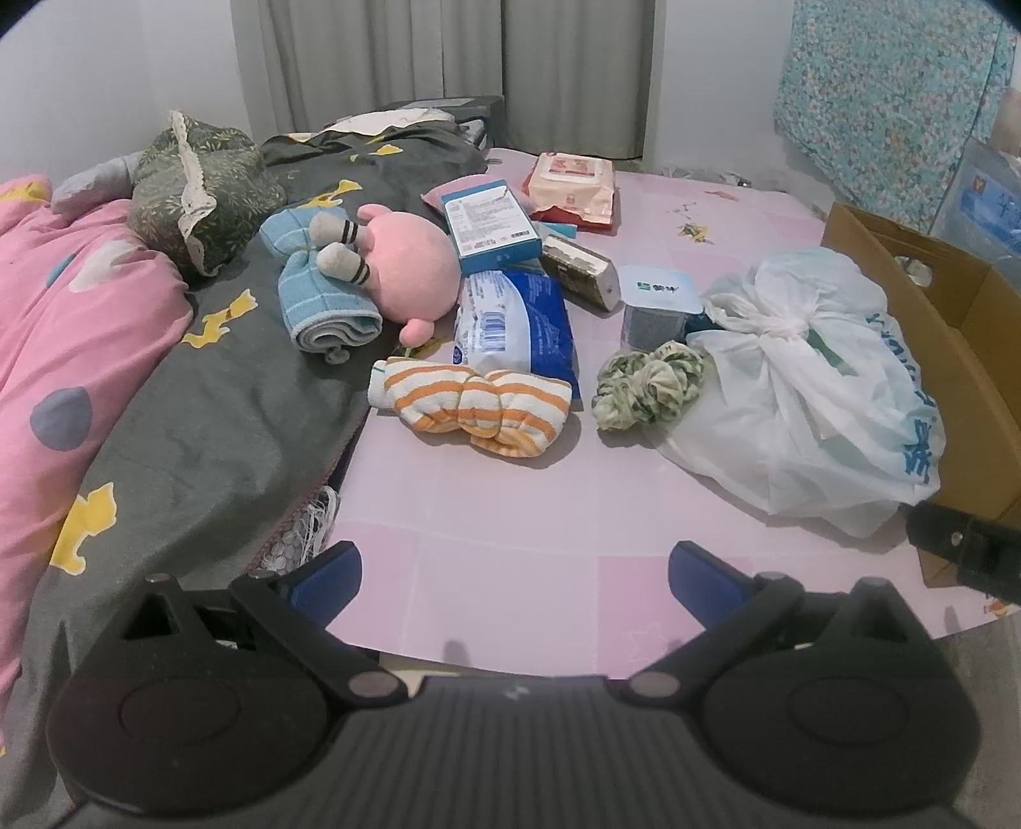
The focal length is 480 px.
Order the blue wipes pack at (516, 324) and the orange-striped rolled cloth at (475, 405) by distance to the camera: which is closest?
orange-striped rolled cloth

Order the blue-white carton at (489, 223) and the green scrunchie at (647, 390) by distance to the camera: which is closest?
green scrunchie

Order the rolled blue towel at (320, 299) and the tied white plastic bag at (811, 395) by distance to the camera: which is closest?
tied white plastic bag

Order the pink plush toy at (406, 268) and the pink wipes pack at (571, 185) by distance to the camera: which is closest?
pink plush toy

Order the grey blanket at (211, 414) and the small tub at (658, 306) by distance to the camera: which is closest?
grey blanket

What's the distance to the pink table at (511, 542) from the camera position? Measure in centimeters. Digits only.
27.2

